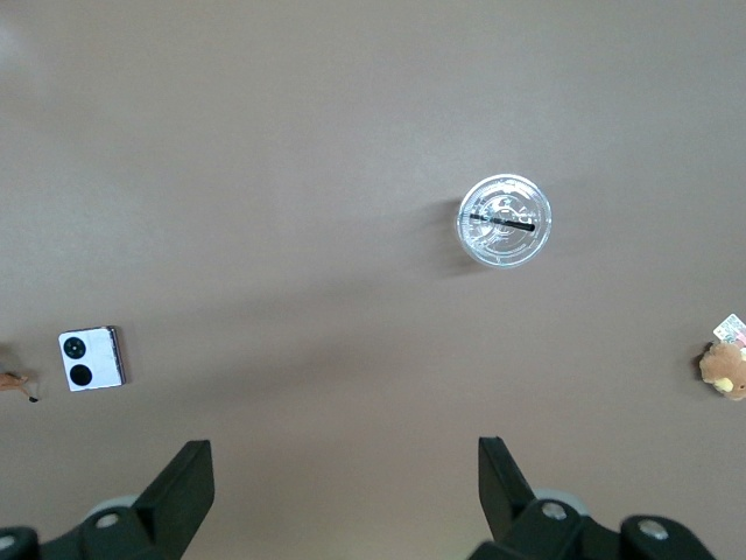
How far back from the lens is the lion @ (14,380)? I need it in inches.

25.5 in

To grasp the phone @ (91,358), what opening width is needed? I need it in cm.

8.2 cm

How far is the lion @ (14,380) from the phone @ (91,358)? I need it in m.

0.127 m

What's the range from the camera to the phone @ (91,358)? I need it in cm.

63.4 cm

